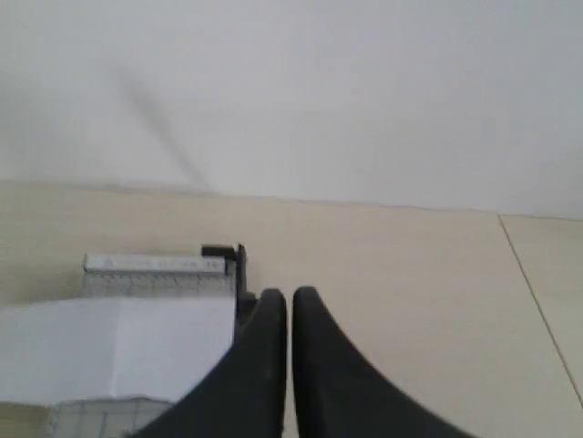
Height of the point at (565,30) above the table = 30.0 cm
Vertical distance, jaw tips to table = 39.9 cm
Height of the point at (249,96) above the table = 18.3 cm
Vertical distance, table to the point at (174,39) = 24.8 cm
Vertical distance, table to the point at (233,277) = 3.6 cm
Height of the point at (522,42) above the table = 28.2 cm
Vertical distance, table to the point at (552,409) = 0.0 cm
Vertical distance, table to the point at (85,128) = 11.0 cm
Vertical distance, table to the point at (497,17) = 30.7 cm
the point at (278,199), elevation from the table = 0.0 cm
